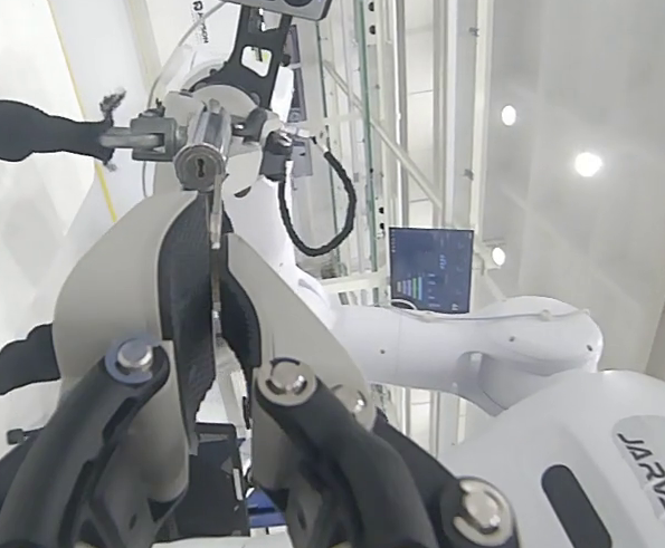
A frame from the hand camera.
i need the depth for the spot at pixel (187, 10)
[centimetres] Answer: Its depth is about 367.7 centimetres.
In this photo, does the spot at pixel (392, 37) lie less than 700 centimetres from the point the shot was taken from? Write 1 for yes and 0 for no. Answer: 1
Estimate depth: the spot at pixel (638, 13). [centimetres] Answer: I'd estimate 403.5 centimetres.
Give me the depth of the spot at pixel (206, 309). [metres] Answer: It's roughly 0.121 metres from the lens.
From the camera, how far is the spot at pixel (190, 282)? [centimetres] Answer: 11.4 centimetres, roughly.
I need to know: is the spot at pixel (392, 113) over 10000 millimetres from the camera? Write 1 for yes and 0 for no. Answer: 0
